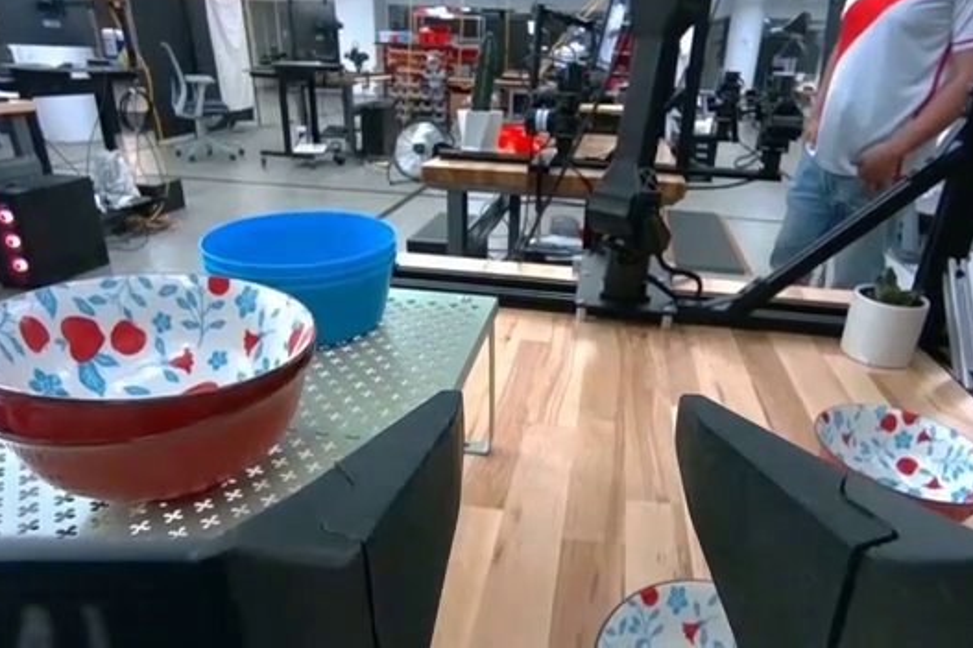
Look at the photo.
gripper to the top blue bowl at (290, 244): go left or go right? Answer in a sentence.
Answer:
The top blue bowl at (290, 244) lies to the gripper's left.
How far forward is the top blue bowl at (290, 244), measured from the fingertips along where the gripper points? Answer in a sentence.
Answer:
The approach depth from the fingertips to the top blue bowl at (290, 244) is about 324 millimeters.
